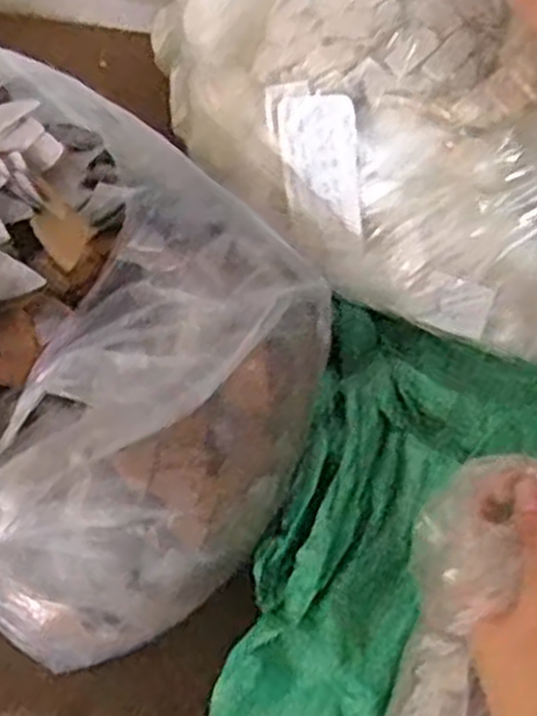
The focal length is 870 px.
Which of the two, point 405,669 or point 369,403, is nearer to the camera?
point 405,669

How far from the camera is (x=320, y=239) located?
0.555 meters

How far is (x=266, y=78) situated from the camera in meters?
0.536

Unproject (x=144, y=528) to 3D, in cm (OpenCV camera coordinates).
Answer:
(-7.0, 9.4, 49.5)

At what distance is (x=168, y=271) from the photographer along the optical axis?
501mm

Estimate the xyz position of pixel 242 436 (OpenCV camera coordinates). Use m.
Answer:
(-0.016, 0.044, 0.509)

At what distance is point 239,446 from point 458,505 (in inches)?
5.16

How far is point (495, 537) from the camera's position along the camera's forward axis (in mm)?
423

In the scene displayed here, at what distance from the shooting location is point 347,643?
0.520m

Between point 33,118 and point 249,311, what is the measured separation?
16.3 centimetres

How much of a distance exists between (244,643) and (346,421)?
148 mm

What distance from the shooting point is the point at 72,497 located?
47.2cm

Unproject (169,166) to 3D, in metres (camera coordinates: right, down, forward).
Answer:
(-0.060, -0.117, 0.520)

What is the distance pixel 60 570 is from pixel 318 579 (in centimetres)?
15.0

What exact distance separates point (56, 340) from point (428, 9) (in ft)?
0.936

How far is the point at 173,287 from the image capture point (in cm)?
50.0

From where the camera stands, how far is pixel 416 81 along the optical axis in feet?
1.628

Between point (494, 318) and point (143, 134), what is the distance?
23.7 cm

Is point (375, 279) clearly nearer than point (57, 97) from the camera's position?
No

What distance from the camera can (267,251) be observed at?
534 mm

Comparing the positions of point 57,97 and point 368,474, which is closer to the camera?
point 57,97
